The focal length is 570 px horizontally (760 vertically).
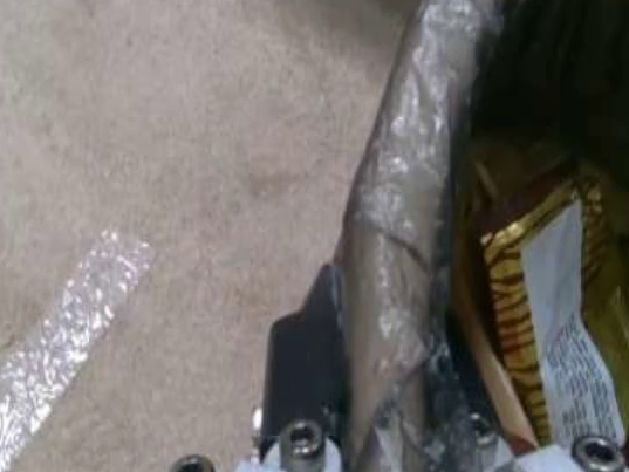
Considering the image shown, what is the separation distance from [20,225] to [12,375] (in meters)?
0.098

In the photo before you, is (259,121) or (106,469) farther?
(259,121)

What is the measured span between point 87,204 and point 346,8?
296 mm

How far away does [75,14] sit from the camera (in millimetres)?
558

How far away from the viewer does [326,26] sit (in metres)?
0.582

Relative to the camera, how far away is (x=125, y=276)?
444 millimetres

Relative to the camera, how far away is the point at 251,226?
47.6 centimetres

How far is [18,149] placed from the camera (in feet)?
1.593

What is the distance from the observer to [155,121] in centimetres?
51.1

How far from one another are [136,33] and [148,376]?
268 millimetres

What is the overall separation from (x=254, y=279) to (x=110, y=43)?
0.773 ft

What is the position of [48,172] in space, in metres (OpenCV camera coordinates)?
(-0.223, -0.040, 0.479)

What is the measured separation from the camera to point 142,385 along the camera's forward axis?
40.9 cm

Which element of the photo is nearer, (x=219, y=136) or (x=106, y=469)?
(x=106, y=469)

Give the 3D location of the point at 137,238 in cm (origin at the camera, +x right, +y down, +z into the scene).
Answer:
(-14.2, 0.2, 45.9)

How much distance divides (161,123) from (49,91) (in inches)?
4.06

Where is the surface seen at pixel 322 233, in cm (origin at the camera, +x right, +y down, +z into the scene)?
(0.7, -0.1, 48.1)

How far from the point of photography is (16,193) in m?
0.467

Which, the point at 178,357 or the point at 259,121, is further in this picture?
the point at 259,121

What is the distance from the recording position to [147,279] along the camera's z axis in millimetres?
445

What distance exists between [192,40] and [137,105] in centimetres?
7.9
